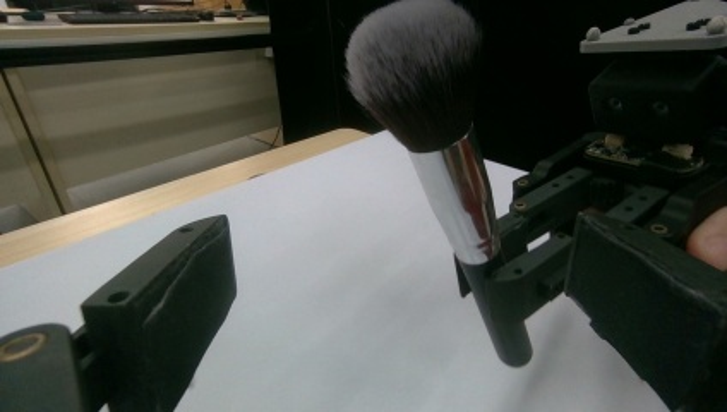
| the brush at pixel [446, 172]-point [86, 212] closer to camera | the brush at pixel [446, 172] |
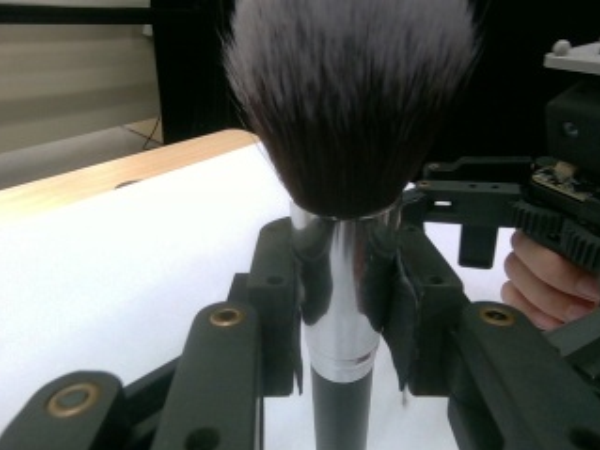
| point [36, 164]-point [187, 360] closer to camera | point [187, 360] |
